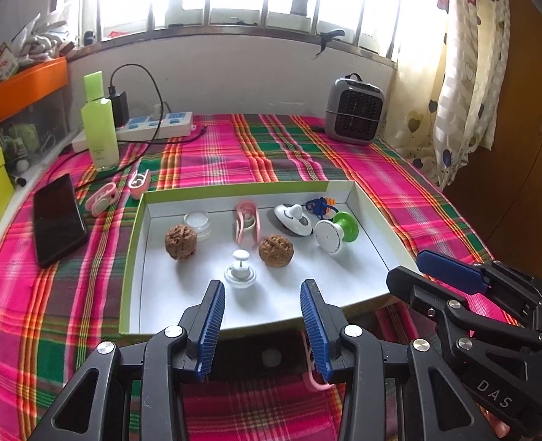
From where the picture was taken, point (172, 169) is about 303 millimeters away.
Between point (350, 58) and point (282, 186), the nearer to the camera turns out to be point (282, 186).
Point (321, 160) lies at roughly 368 millimeters from the camera.
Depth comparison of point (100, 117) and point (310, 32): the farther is point (310, 32).
